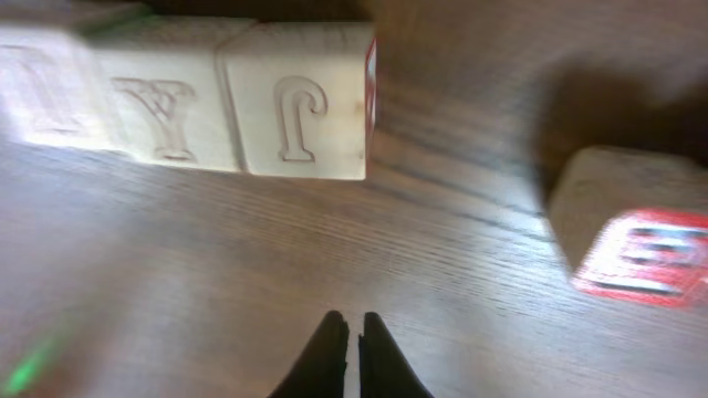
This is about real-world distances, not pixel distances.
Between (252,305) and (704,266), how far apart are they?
16.3 cm

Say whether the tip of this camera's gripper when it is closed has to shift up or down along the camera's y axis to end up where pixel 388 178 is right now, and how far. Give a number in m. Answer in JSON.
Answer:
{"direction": "up", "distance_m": 0.041}

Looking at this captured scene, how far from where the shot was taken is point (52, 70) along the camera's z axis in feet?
0.264

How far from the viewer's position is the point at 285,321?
6.92 inches

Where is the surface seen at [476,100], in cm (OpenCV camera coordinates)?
(3.6, -2.8, 10.2)

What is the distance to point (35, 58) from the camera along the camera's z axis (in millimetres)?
79

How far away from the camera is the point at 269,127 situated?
82 mm

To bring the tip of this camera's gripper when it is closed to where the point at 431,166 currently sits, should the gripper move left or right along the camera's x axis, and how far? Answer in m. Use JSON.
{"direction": "right", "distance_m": 0.026}

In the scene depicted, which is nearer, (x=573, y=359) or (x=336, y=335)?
(x=336, y=335)

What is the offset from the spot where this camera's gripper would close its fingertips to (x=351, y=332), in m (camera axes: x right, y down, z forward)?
(0.000, 0.030, 0.080)

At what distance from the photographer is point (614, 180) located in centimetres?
9.2

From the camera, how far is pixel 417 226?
0.131 metres

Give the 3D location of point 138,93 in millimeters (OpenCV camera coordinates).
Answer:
(-48, -24, 81)

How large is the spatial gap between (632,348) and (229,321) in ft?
0.610

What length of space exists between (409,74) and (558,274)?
96mm

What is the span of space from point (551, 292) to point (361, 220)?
0.081 metres

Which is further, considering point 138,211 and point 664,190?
point 138,211

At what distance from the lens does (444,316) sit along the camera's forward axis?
158 mm

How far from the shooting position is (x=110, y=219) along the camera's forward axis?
15.1 cm

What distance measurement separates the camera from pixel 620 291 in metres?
0.098

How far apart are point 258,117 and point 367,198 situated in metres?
0.056

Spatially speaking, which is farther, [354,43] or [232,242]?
[232,242]

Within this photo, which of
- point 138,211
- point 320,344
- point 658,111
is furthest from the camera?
point 138,211

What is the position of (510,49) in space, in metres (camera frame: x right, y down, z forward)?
(0.042, -0.039, 0.093)

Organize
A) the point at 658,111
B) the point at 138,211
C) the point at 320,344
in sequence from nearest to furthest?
the point at 320,344 → the point at 658,111 → the point at 138,211

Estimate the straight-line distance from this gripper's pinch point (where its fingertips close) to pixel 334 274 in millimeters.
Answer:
58
